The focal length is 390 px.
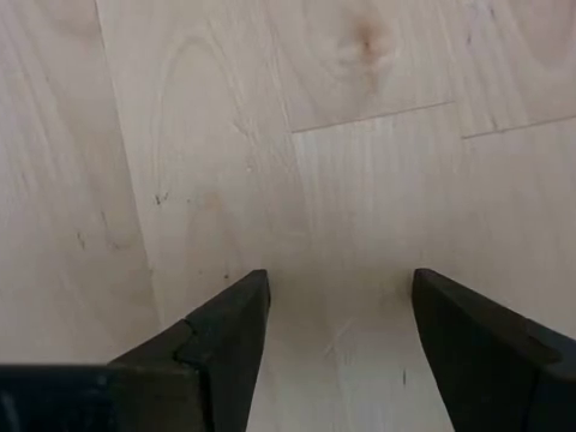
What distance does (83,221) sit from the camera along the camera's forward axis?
0.381ft

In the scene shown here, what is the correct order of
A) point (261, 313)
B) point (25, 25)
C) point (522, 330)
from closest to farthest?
point (522, 330), point (261, 313), point (25, 25)

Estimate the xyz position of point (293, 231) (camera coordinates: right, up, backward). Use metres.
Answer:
(0.002, -0.004, -0.113)

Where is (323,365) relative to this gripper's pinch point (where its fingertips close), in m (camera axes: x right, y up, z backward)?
(-0.004, -0.025, -0.005)

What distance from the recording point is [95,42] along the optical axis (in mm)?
114

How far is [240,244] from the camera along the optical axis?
4.48 inches

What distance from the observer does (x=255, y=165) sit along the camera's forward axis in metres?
0.11

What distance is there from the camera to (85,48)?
0.12 m

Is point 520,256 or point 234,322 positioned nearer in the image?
point 234,322

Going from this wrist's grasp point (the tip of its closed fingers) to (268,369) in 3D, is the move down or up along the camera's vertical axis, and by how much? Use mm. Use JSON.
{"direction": "down", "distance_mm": 26}

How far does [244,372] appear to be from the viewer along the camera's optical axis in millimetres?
82

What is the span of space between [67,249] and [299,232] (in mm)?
69

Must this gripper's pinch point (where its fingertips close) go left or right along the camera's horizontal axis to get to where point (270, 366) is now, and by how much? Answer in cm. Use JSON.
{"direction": "left", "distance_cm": 1.9}

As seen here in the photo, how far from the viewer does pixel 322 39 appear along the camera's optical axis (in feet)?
0.36

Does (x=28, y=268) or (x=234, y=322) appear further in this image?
(x=28, y=268)

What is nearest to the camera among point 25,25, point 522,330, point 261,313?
point 522,330

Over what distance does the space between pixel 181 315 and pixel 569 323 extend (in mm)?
113

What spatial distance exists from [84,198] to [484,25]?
0.411 ft

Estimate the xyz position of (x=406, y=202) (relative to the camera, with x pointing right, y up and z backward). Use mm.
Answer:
(34, 4, -111)

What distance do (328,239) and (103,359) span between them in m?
0.08

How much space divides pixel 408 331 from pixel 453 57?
0.261ft

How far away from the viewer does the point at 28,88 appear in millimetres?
116

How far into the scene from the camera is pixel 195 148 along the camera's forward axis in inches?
4.47

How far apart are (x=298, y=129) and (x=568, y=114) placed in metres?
0.08

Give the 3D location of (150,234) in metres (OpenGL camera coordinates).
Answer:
(-0.040, -0.005, -0.115)

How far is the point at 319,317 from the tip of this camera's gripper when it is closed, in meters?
0.01

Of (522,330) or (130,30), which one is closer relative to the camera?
(522,330)
